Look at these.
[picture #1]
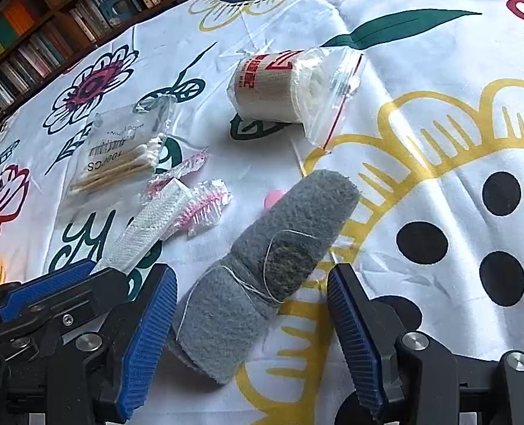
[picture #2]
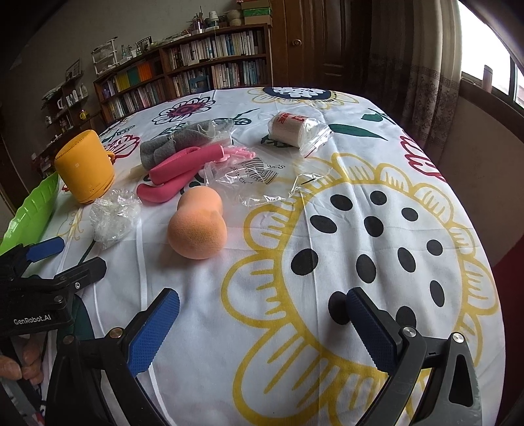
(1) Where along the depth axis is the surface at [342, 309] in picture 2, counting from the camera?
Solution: 0.107 m.
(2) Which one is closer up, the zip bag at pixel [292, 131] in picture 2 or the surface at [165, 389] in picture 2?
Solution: The surface at [165, 389] in picture 2.
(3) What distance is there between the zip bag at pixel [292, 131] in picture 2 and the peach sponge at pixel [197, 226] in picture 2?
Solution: 0.146 m.
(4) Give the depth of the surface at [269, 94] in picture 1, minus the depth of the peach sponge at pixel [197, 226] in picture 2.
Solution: 0.057 m.
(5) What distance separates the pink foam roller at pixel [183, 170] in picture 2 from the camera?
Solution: 0.168 m.
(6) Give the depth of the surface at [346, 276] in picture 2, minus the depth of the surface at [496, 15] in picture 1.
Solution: -0.053 m.
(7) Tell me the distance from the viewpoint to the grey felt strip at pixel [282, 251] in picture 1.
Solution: 0.125 m.
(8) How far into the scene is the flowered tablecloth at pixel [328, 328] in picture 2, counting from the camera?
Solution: 0.101 m.
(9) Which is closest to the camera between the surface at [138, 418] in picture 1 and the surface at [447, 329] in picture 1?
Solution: The surface at [447, 329] in picture 1.
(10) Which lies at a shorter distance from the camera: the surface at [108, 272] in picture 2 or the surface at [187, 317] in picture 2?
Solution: The surface at [187, 317] in picture 2.
